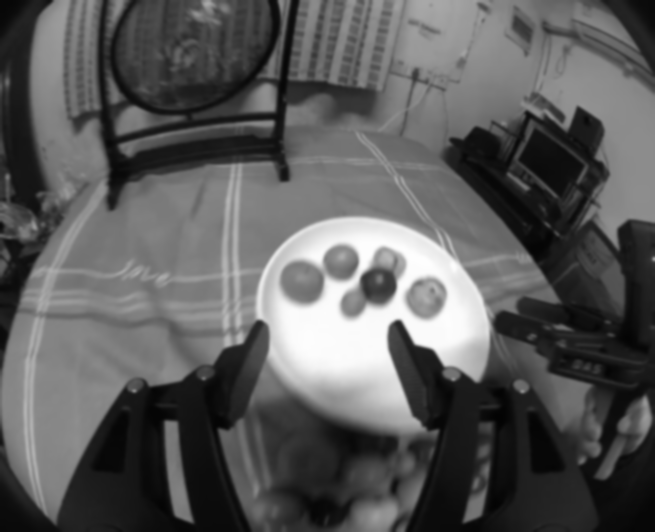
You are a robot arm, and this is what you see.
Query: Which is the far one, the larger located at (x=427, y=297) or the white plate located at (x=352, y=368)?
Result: the larger
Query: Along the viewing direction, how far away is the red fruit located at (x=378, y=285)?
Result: 25.3 cm
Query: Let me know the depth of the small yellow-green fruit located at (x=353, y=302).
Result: 24.7 cm
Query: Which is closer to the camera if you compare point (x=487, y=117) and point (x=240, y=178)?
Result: point (x=240, y=178)
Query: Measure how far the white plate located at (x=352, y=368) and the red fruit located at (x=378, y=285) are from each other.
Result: 8.8 cm
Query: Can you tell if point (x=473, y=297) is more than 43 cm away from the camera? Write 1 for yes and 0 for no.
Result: 0
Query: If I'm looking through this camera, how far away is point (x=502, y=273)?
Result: 33.4 cm
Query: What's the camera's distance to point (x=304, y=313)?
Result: 25.2 cm
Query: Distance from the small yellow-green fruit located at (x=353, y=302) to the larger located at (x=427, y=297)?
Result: 8.2 cm
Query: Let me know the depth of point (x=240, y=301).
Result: 25.2 cm
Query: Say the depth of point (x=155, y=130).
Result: 33.0 cm
